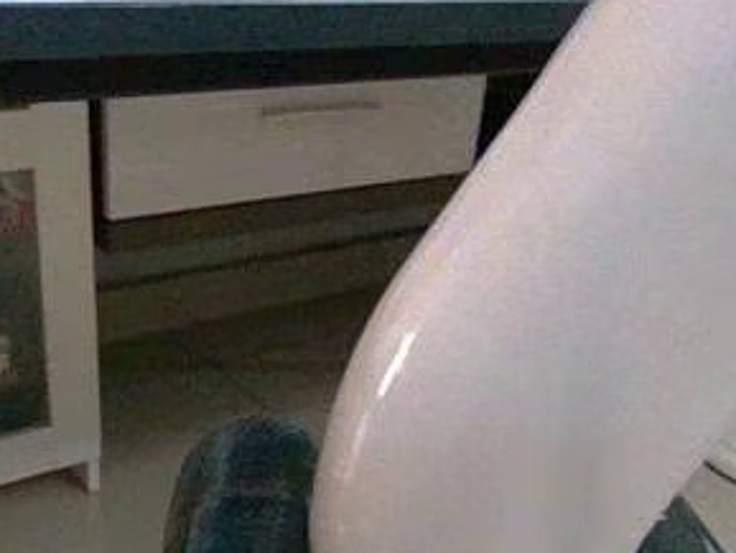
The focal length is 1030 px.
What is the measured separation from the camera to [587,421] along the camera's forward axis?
0.199 ft

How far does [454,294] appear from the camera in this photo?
6.4 centimetres

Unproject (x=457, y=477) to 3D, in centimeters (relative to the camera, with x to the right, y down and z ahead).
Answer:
(0.5, 1.2, 6.1)

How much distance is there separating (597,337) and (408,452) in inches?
0.52

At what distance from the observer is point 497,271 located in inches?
2.46

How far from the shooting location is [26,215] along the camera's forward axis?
99.5 centimetres

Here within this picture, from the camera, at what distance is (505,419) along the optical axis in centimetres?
6.1

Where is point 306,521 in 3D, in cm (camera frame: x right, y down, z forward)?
(-0.4, 1.7, 6.9)

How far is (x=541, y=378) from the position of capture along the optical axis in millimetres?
61

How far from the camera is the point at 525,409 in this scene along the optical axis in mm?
61

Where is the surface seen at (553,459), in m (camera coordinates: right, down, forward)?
(0.011, 0.011, 0.061)

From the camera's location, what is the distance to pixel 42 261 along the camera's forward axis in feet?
3.306

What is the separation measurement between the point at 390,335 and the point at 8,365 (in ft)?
3.436

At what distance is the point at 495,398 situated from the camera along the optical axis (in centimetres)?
6.1

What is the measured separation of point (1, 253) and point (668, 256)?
100.8 cm
